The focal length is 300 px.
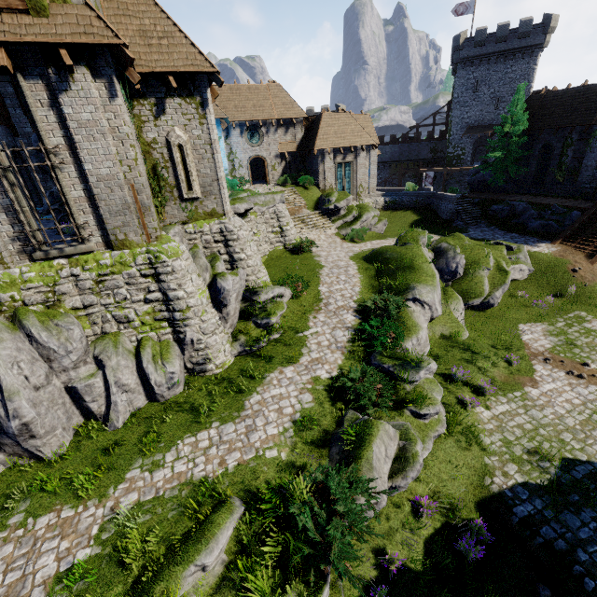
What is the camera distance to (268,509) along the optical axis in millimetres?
7688

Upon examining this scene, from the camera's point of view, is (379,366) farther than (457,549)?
Yes

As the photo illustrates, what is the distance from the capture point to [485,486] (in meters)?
9.54

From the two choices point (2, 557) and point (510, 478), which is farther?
point (510, 478)

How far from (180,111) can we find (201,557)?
48.0ft

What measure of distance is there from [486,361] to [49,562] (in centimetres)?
1639

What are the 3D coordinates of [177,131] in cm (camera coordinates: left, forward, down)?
(499, 1233, -688)

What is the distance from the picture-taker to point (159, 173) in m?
12.7

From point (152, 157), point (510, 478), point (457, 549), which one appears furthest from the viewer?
point (152, 157)

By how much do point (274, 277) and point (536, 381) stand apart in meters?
14.0

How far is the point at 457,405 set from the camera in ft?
36.9

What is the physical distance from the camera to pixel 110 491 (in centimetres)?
812

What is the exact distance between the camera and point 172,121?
1221cm

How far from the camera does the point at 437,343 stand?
1513 cm

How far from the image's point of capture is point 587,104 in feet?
86.9

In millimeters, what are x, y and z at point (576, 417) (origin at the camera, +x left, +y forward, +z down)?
(-10503, 11297, 4501)

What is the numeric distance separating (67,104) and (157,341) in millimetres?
7795

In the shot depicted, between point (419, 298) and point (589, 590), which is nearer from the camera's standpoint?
point (589, 590)

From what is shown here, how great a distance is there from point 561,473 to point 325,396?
25.5ft

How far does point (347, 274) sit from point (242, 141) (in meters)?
20.0

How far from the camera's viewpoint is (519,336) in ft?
52.5

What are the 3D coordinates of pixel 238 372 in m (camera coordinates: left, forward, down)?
(2.40, 11.90, 2.96)

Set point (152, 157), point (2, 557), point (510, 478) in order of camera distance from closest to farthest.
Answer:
point (2, 557) → point (510, 478) → point (152, 157)
